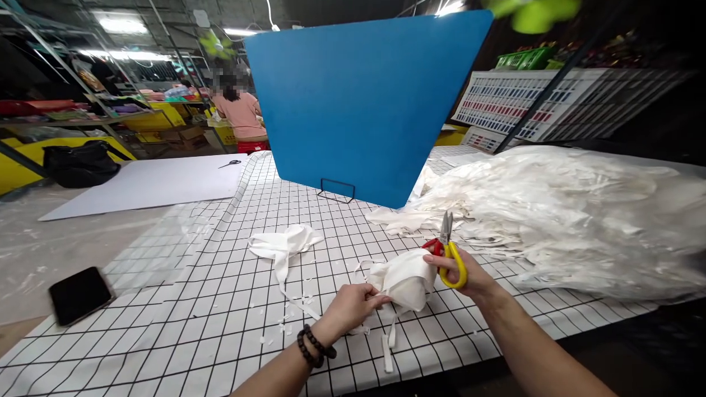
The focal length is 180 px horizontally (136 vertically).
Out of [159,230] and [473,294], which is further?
[159,230]

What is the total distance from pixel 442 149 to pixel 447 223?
1236mm

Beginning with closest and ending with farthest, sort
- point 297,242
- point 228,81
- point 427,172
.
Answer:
point 297,242 → point 427,172 → point 228,81

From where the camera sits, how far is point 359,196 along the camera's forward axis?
70.6 cm

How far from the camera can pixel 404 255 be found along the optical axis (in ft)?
1.182

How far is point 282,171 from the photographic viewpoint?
2.563ft

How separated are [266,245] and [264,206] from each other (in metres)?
0.223

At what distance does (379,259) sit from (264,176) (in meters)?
0.714

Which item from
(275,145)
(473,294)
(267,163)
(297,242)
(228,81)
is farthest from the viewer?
(228,81)

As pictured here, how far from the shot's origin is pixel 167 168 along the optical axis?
84.6 centimetres

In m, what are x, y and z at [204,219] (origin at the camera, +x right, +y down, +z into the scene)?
(-0.511, 0.098, 0.575)

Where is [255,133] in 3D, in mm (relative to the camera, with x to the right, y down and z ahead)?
(-972, -859, 1707)

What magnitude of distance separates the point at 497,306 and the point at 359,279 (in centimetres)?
26.4

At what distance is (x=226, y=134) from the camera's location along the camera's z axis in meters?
2.898

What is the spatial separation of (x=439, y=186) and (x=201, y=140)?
3.692 m

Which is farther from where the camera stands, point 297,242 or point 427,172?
point 427,172

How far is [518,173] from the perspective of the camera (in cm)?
62.2

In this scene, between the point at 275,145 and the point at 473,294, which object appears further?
the point at 275,145

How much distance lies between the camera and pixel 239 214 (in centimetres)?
59.9

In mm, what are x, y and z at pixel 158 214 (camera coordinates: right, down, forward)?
(-693, 74, 586)

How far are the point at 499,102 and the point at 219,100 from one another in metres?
2.400

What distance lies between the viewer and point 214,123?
2.032 meters

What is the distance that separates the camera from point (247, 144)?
77.00 inches
